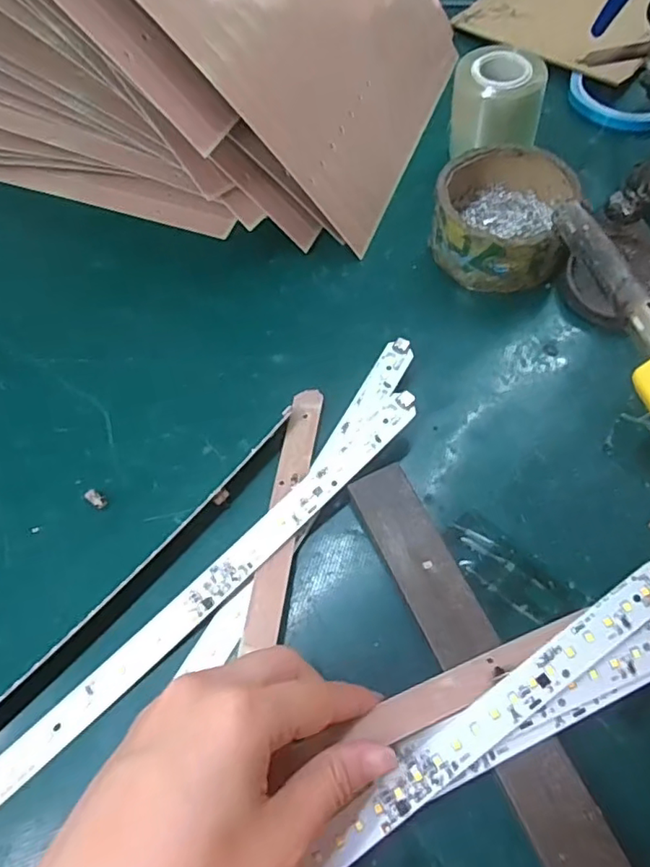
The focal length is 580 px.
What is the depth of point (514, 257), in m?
0.347
